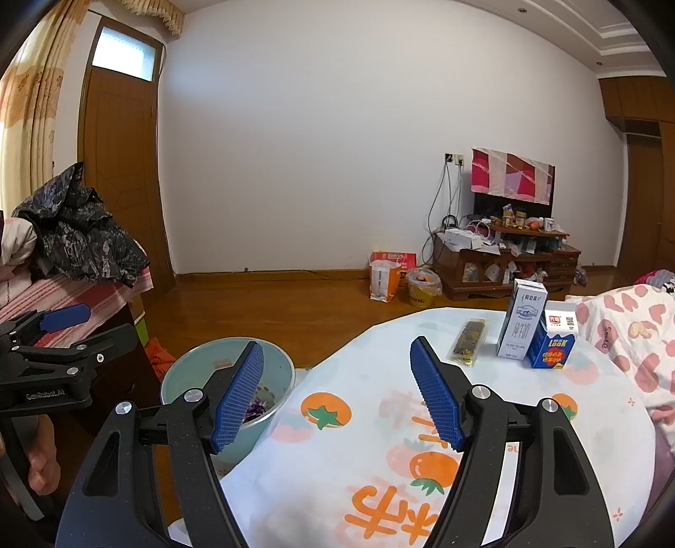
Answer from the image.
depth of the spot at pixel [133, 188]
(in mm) I'd say 1480 mm.
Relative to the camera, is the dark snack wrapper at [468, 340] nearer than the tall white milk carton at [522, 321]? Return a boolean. false
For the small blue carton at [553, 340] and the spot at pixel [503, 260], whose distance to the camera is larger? The spot at pixel [503, 260], I'd say.
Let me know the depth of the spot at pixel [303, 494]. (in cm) 18.4 cm.
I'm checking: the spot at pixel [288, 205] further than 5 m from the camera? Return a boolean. false
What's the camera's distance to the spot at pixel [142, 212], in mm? Around 1633 mm.
